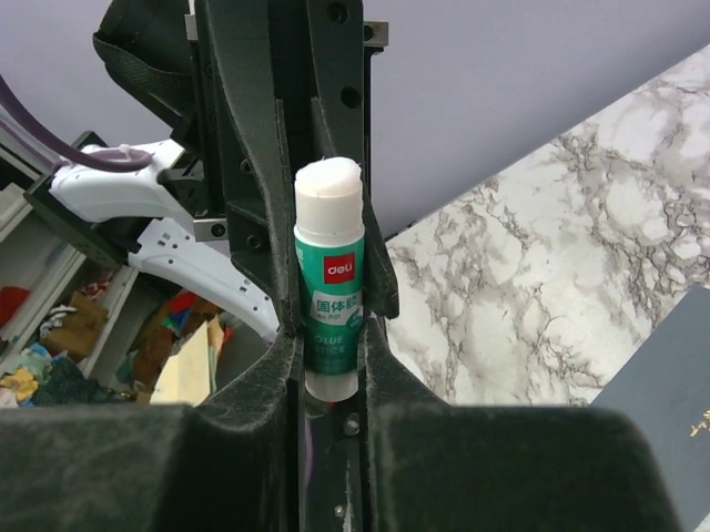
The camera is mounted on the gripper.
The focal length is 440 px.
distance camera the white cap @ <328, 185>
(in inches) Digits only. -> 4.1
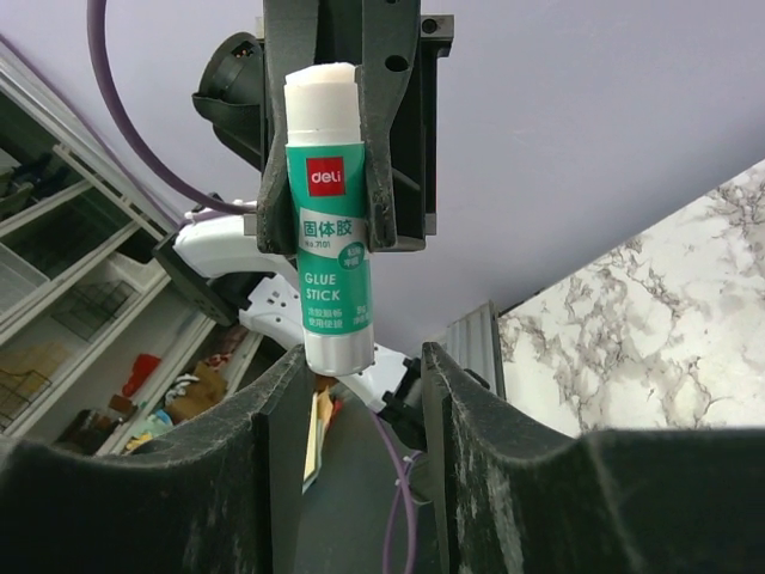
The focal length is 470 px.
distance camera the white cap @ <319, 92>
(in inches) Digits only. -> 4.0
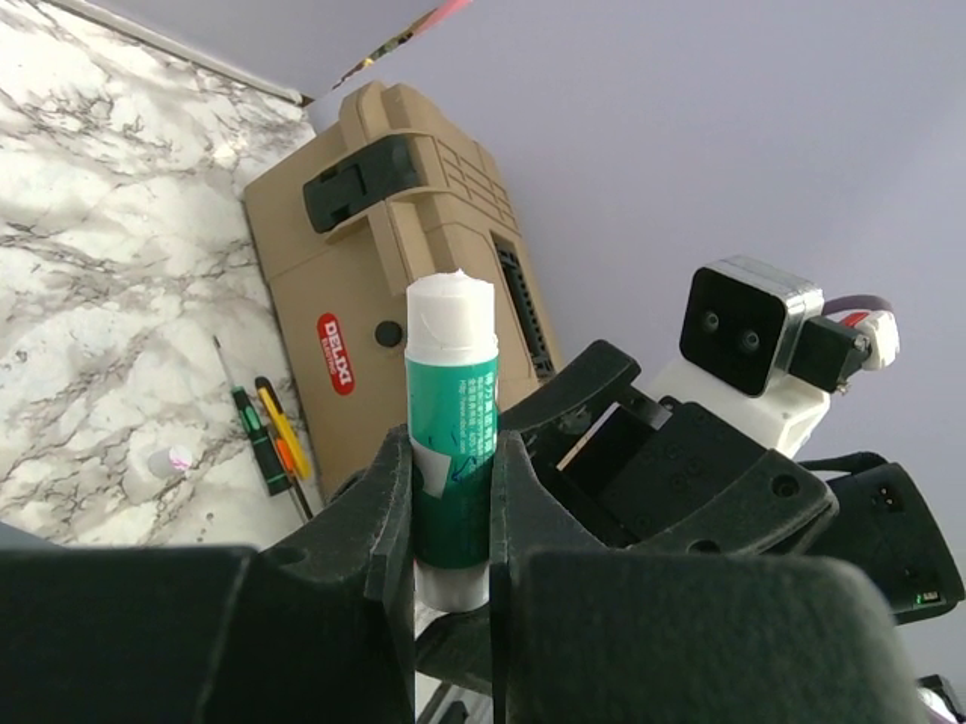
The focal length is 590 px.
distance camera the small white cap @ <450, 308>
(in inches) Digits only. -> 4.5
